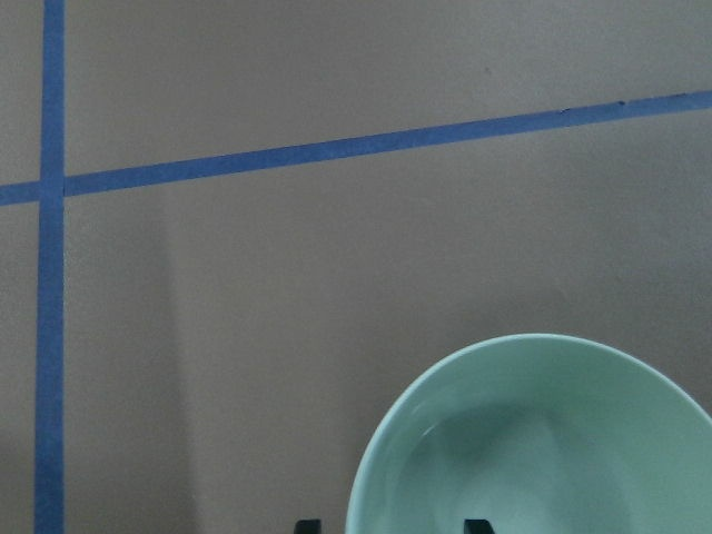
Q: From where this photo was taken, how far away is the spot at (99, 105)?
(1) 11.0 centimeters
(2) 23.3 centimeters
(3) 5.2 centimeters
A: 2
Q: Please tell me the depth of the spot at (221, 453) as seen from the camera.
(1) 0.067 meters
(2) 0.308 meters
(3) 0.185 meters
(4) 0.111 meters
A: 3
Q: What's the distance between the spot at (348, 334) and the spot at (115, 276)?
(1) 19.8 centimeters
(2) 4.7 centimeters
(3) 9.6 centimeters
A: 3
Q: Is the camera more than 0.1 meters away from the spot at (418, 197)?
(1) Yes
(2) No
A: 1
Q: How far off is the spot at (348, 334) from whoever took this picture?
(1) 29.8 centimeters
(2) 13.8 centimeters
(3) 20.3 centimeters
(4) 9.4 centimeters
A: 3
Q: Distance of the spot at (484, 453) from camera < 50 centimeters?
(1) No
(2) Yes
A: 2
